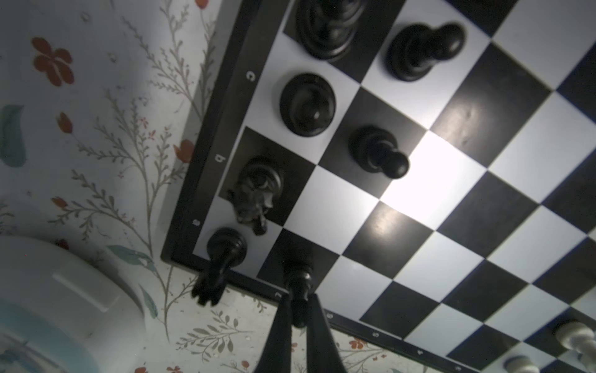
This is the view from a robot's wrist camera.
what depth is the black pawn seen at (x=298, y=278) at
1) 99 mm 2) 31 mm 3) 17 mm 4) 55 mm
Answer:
1) 99 mm
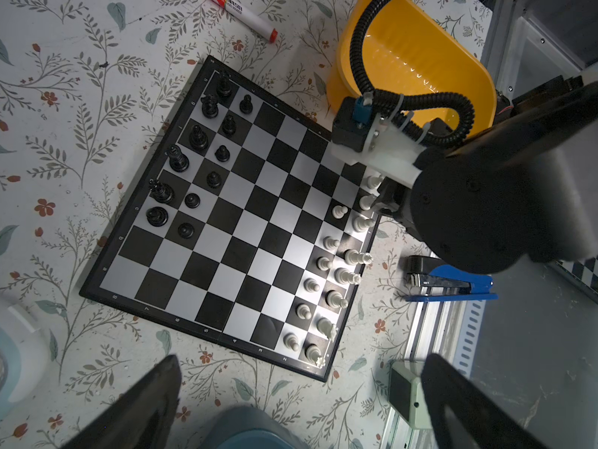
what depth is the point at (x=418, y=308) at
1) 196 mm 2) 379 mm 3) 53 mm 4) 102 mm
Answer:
2) 379 mm
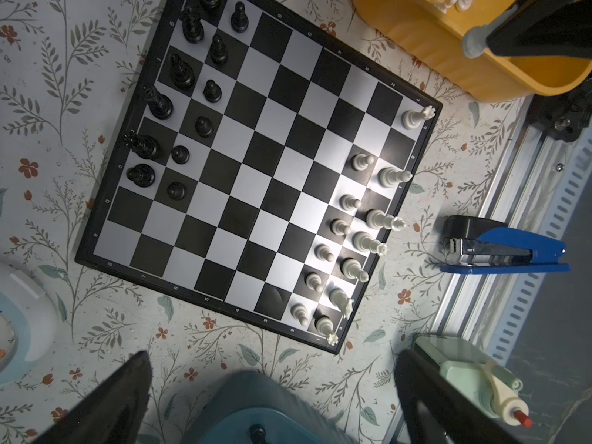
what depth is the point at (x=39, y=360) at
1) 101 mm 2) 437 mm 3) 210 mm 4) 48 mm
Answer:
3) 210 mm
